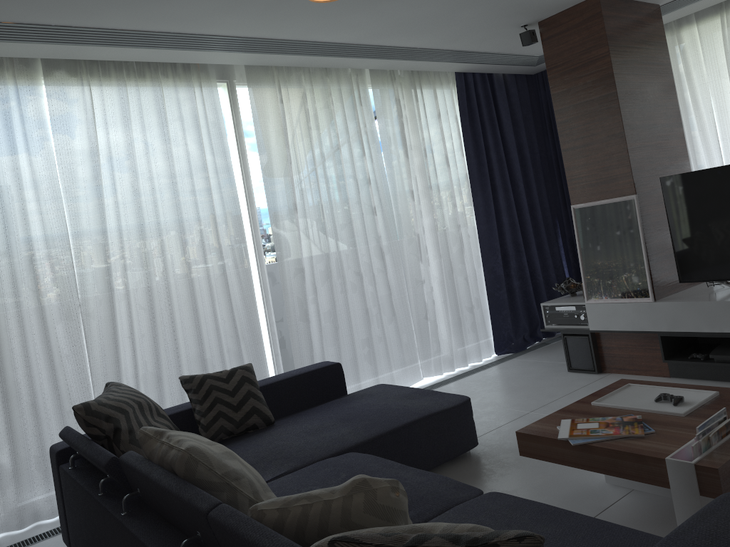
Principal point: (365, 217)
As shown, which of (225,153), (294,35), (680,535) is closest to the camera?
(680,535)

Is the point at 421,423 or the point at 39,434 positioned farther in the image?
the point at 39,434

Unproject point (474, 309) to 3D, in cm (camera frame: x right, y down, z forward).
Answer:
(94, 79, 541)

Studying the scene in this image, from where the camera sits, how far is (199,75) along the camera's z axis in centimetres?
423

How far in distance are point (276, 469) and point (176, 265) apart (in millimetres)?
1756

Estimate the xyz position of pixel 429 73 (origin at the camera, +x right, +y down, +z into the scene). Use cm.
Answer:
(56, -126, 550)

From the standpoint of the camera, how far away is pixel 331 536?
53.8 inches

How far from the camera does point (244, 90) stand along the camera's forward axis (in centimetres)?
465

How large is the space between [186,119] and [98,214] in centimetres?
89

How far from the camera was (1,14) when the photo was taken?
2961 mm

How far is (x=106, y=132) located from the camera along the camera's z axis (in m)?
3.85

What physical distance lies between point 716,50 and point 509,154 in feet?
6.12

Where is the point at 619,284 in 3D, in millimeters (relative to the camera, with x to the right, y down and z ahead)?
(1715, 453, 4238)

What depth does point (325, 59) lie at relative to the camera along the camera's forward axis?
4.57 meters

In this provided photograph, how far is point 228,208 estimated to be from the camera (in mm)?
4295

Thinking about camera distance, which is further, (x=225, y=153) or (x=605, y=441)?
(x=225, y=153)

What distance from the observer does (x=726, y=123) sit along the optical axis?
16.5 feet

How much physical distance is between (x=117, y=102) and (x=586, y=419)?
319 cm

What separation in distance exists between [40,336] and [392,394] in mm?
1998

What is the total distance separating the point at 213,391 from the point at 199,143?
5.53 ft

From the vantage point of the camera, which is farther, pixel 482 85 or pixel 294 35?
pixel 482 85

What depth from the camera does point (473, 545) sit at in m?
1.09

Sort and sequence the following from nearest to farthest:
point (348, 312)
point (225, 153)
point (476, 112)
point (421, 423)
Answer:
point (421, 423) → point (225, 153) → point (348, 312) → point (476, 112)
